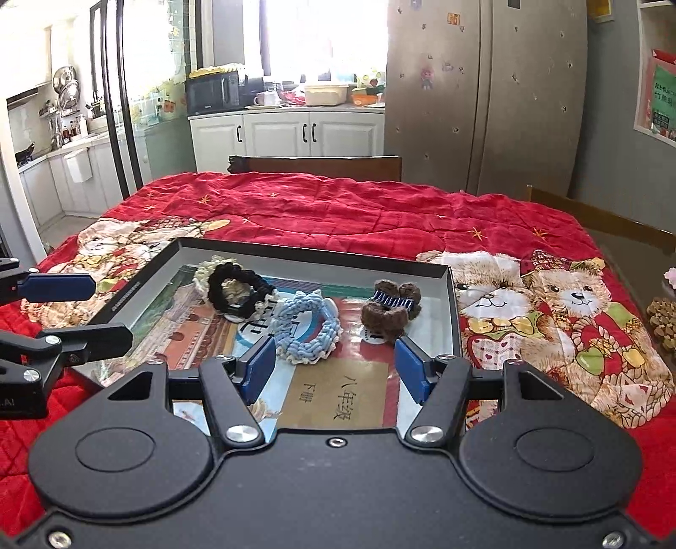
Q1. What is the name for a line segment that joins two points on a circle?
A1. A line segment joining two points on a circle is called a chord.

Q2. What distance is the spot at pixel [279, 341] from the camera at (centimeters)? Number only.
A2. 25.0

Q3. Depth order question: does the spot at pixel [510, 126] come after the red quilted cloth at [338, 211] going away from the camera?
A3. Yes

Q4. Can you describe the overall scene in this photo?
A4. A black gripper with blue-tipped jaws is held over a table covered with a red quilted cloth decorated with cartoon animals. In front of it, a shallow dark-rimmed tray holds books and a few fuzzy or braided hair accessories. Behind the table is a bright kitchen area with white cabinets, a microwave and a large refrigerator.

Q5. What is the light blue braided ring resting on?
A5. Books in the tray

Q6. How much farther from the viewer is the spot at pixel [439, 180] than the point at [391, 306] (centimeters)? Number only.
A6. 105.9

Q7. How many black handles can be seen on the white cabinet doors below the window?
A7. Three

